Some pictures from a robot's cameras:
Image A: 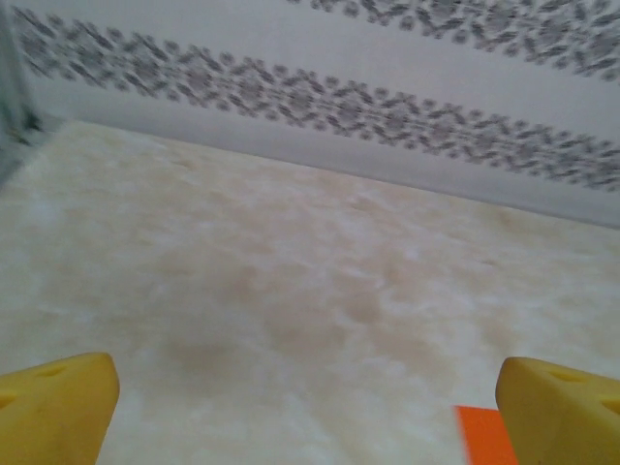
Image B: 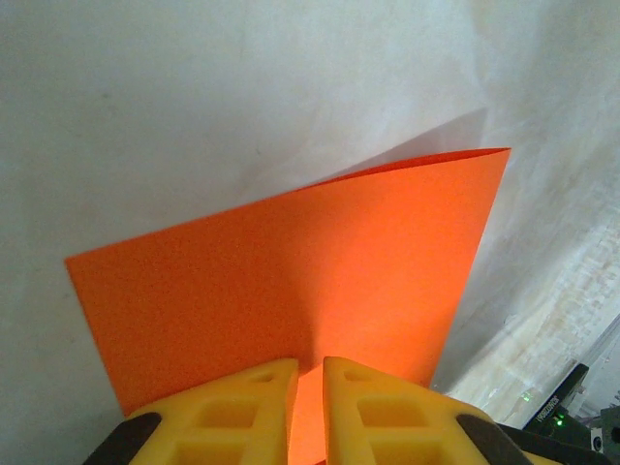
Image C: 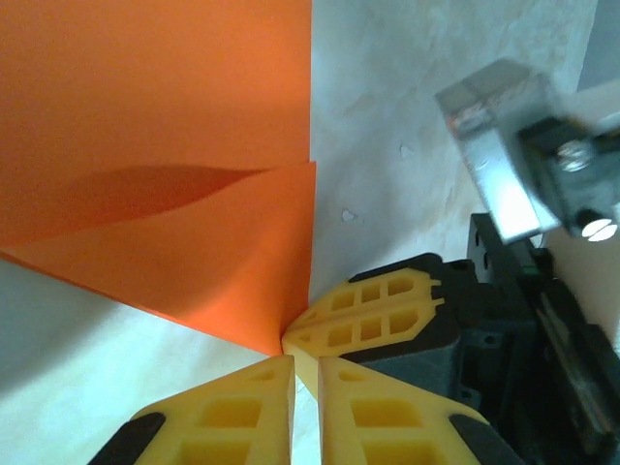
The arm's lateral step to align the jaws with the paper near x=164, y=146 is 4 cm to the left.
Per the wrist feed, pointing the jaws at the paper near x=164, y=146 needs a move up.
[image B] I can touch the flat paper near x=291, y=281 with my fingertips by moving 0 cm to the left, 3 cm up and 0 cm back.
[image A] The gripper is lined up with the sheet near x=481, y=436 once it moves 13 cm to the right and 19 cm down.
